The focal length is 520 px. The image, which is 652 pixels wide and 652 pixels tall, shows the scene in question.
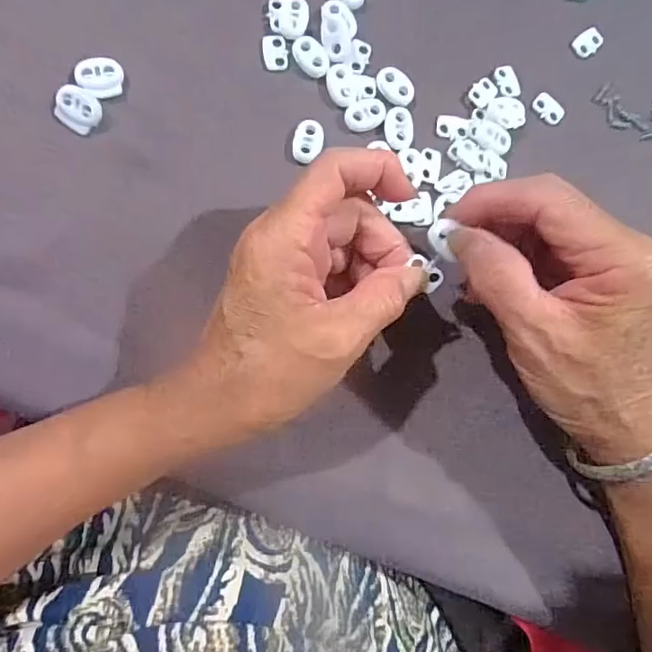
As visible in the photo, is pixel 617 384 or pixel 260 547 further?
pixel 260 547

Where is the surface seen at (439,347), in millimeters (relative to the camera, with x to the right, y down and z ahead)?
(60, 11, 278)

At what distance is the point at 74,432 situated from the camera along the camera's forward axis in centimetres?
20.1

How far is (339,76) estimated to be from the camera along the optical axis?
0.276 meters

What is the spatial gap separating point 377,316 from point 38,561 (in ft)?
0.714

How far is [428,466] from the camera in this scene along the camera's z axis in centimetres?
27.4

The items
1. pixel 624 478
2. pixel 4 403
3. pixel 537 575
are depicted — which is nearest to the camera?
pixel 624 478

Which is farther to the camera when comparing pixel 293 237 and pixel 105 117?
pixel 105 117

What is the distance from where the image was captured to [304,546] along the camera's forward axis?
275 mm

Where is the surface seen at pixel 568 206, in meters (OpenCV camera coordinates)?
(0.091, -0.045, 0.196)

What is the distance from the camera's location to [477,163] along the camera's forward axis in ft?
0.930

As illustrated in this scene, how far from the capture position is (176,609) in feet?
0.772

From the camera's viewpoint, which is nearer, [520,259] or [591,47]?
[520,259]

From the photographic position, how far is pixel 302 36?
0.273 meters

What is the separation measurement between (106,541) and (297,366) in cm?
15.9

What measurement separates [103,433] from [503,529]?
208mm

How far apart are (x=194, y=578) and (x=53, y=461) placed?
0.302ft

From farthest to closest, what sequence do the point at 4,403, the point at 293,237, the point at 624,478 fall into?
the point at 4,403, the point at 624,478, the point at 293,237

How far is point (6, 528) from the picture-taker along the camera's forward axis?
0.201m

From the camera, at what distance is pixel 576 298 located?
8.03 inches

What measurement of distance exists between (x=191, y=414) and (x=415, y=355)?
12.5cm

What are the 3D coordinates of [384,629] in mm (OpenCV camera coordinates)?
(29, 152, 261)

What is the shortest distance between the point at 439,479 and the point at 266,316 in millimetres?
142
